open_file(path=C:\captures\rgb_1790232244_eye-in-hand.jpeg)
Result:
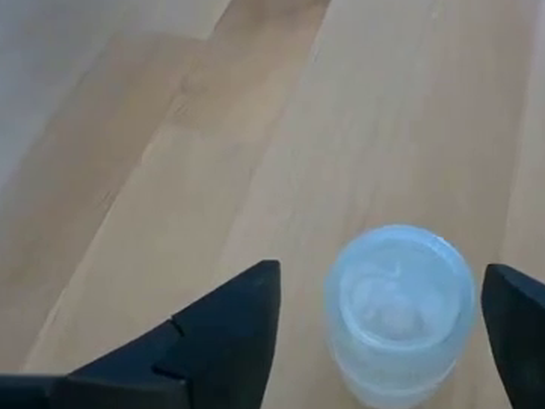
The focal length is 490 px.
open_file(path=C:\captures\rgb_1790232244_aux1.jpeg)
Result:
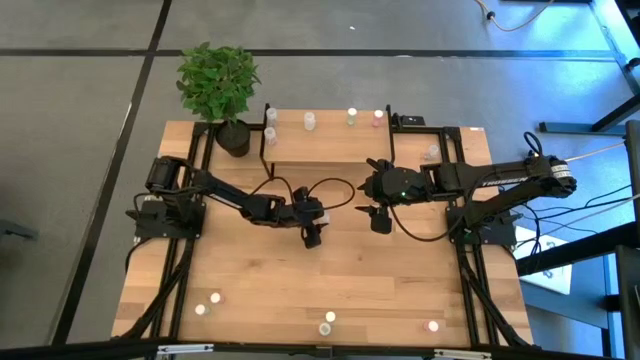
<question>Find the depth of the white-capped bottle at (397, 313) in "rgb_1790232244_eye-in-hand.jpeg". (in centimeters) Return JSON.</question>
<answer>{"estimate_cm": 10}</answer>
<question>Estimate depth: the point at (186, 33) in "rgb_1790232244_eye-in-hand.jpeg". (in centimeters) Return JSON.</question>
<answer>{"estimate_cm": 23}</answer>
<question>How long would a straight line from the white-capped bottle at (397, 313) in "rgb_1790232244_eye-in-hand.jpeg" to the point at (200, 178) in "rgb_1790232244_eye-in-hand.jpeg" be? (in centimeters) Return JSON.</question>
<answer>{"estimate_cm": 11}</answer>
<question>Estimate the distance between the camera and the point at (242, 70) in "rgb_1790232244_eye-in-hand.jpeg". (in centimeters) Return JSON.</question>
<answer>{"estimate_cm": 22}</answer>
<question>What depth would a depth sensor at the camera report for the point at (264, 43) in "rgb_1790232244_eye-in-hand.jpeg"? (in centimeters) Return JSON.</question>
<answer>{"estimate_cm": 22}</answer>
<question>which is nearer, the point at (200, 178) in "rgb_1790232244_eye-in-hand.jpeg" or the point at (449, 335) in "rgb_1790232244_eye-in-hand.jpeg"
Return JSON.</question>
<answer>{"estimate": "point at (449, 335) in \"rgb_1790232244_eye-in-hand.jpeg\""}</answer>
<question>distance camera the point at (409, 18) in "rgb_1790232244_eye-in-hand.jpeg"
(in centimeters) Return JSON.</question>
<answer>{"estimate_cm": 21}</answer>
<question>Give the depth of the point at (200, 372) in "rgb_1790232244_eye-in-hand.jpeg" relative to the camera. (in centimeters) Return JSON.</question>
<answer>{"estimate_cm": 6}</answer>
